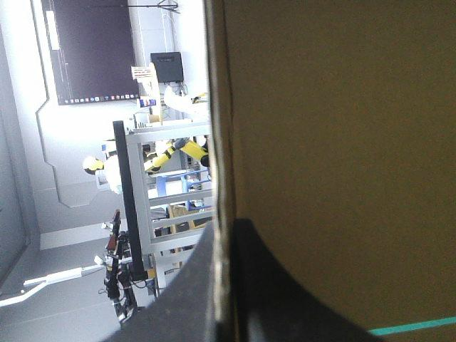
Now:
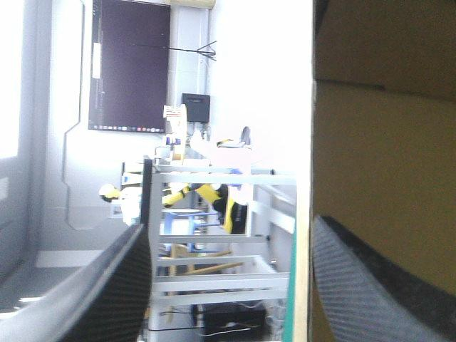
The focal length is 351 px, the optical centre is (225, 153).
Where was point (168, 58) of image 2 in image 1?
[129, 18]
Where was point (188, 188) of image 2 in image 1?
[172, 148]
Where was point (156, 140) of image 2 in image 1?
[133, 107]
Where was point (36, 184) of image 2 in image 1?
[19, 170]
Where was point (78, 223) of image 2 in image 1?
[72, 201]
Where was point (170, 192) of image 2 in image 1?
[156, 155]
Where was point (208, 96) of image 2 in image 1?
[178, 53]
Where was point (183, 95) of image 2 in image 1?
[152, 55]
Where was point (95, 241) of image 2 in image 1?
[93, 215]
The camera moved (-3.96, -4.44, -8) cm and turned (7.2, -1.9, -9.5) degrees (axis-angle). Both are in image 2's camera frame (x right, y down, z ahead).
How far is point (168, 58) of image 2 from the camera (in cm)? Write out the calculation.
In image 1: (129, 18)
Lens distortion: small
With the camera's turn undone = (129, 18) rotated by (-7.2, 1.9, 9.5) degrees = (164, 55)
Shift in x = 164 - 168 = -4 px, too small to triangulate
Depth ≈ 528.7 cm
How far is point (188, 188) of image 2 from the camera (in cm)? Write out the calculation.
In image 1: (172, 148)
Lens distortion: small
With the camera's turn undone = (172, 148) rotated by (-7.2, 1.9, 9.5) degrees = (181, 184)
Shift in x = 181 - 188 = -7 px, too small to triangulate
Depth ≈ 316.3 cm
